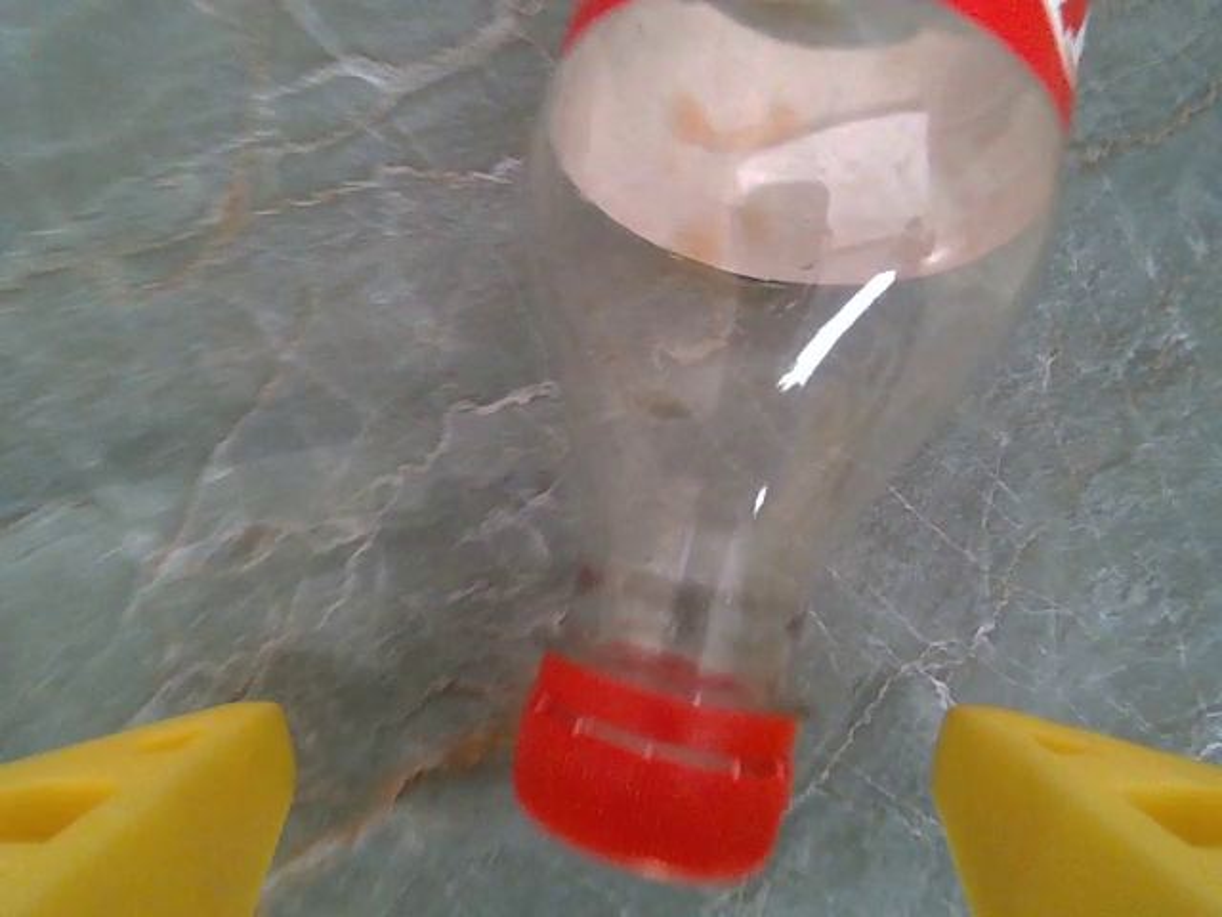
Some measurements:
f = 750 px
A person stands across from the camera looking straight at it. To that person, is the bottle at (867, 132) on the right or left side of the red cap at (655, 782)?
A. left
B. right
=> A.
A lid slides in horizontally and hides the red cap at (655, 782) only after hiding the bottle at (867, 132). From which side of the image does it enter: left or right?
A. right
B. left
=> A.
